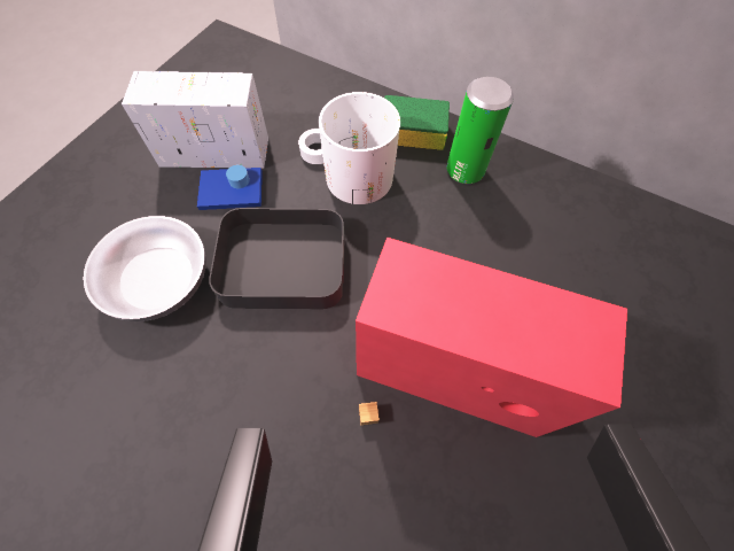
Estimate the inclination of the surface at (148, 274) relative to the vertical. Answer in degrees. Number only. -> 90
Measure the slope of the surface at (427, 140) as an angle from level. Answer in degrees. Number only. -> 90
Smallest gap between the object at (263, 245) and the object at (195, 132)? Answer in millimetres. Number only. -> 91
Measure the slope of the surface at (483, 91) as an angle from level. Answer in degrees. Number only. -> 0
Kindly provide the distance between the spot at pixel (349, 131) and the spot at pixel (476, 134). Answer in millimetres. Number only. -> 168
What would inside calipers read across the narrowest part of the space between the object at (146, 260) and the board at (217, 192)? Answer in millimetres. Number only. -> 47
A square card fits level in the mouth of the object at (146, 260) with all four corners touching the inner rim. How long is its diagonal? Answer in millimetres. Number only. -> 125
